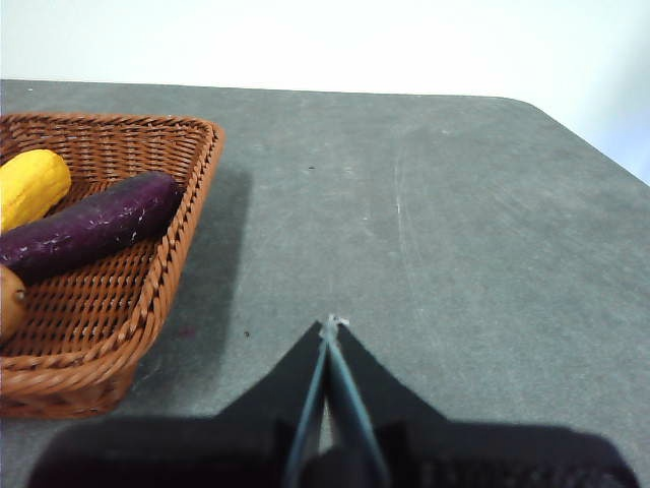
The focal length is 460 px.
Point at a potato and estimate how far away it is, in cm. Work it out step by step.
Location: (9, 300)
Endpoints: (12, 272), (12, 333)
Size in pixels = 333 − 272 = 61 px
True size ≈ 3.0 cm
Depth = focal length × true size ÷ size in pixels = 460 × 3.0 ÷ 61 = 22.6 cm
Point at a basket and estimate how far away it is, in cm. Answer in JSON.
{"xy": [152, 275], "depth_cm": 22.5}
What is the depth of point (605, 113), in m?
0.799
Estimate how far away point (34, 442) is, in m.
0.214
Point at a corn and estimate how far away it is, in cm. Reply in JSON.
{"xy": [30, 185], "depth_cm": 32.3}
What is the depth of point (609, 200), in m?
0.468
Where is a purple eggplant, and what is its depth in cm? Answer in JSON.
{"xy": [90, 224], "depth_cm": 29.0}
